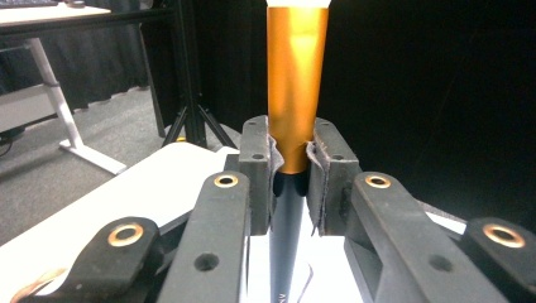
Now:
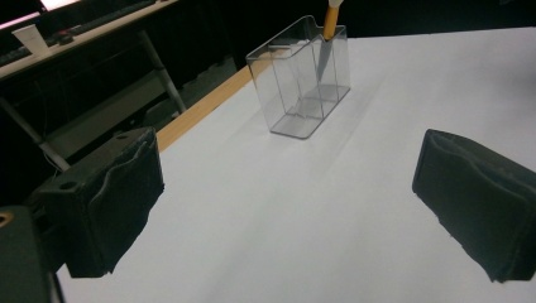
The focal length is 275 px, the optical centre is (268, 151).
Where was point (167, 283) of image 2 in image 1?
out of view
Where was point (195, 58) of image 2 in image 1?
[112, 77]
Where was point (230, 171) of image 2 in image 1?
out of view
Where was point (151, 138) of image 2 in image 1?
on the gripper
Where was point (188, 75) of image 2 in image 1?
[99, 94]
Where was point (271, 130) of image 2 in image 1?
out of view
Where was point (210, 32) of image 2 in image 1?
[138, 52]
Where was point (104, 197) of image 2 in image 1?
on the gripper
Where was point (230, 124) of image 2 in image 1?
out of view
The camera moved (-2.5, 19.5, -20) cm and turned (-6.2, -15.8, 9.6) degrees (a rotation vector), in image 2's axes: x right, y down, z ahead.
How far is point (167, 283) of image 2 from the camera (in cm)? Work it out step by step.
In image 1: out of view, so can't triangulate
Estimated depth ≈ 22.4 cm
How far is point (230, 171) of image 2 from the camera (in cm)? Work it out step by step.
In image 1: out of view, so can't triangulate
Estimated depth ≈ 31.7 cm
